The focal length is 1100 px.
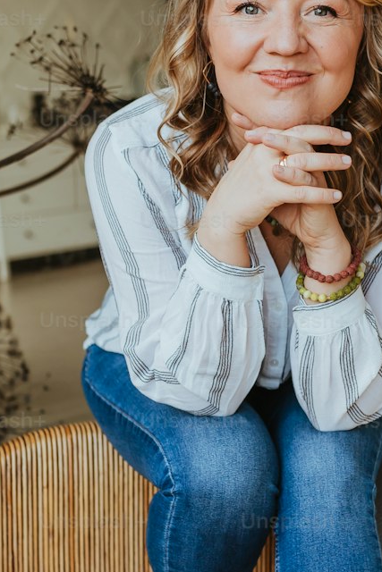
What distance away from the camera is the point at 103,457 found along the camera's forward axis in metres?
1.47

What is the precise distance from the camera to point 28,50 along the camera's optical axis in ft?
7.05

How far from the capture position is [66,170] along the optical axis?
7.44ft

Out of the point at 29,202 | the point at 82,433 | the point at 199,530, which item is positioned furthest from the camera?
the point at 29,202

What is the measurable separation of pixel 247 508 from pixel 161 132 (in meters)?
0.44

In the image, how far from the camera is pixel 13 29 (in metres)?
2.14

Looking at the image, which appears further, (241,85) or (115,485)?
(115,485)

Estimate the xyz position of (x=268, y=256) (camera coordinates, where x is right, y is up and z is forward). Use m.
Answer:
(0.09, 0.04, 1.31)

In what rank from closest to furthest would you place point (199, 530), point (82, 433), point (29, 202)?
point (199, 530) < point (82, 433) < point (29, 202)

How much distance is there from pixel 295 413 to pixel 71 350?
3.89ft

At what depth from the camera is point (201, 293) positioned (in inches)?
47.2

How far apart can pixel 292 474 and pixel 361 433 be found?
11 cm

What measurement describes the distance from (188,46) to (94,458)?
1.82 ft

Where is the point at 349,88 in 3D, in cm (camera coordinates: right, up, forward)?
(18, 22, 124)

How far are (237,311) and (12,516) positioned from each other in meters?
0.45

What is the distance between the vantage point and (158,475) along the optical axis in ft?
4.09

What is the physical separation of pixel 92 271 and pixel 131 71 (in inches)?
16.6

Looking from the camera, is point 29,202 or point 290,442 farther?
point 29,202

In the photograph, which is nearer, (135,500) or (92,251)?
(135,500)

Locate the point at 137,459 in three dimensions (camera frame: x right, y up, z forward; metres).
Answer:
(-0.06, -0.21, 1.32)

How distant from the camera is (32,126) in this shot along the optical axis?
2208 mm

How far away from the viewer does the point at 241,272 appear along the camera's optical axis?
3.92 feet

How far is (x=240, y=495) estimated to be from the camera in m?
1.19
